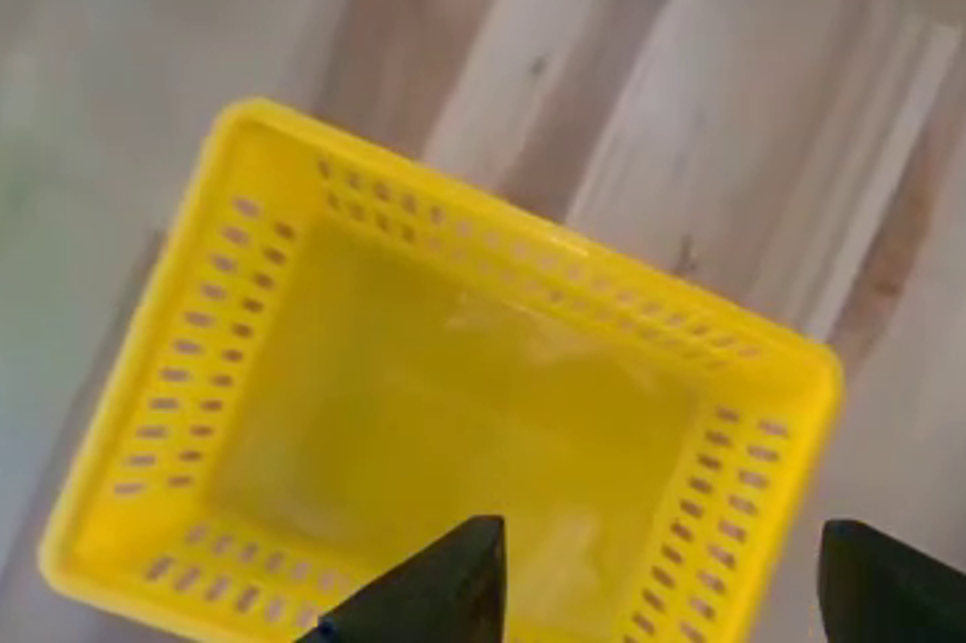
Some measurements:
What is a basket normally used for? Holding or carrying items
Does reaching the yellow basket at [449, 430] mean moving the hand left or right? left
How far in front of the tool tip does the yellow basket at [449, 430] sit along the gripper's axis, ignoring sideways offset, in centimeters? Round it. 13 centimetres
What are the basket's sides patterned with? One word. Holes
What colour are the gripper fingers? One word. Black
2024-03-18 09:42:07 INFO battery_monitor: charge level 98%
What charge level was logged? The logged charge level was 98%.
